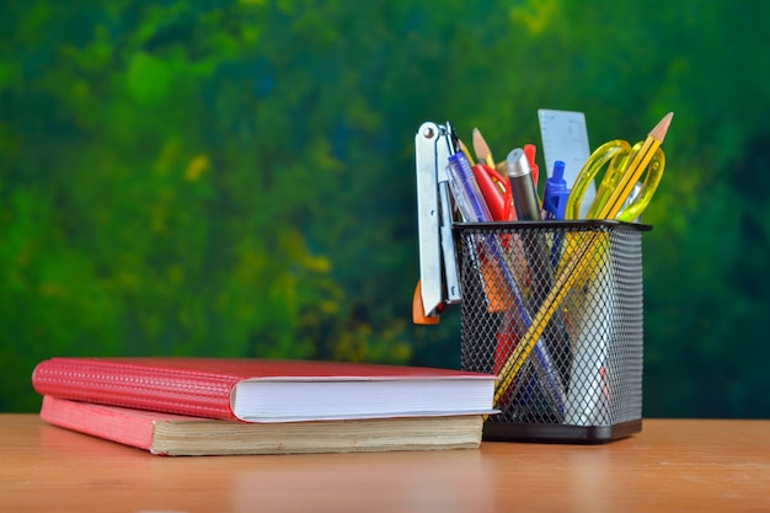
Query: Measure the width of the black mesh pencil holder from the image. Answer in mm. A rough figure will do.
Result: About 85 millimeters.
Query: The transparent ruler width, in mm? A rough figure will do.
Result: About 23 millimeters.
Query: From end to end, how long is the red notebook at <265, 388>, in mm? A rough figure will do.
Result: About 195 millimeters.
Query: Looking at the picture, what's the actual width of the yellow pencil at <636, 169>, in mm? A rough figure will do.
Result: About 7 millimeters.
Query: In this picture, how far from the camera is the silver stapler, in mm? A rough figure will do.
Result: About 774 millimeters.
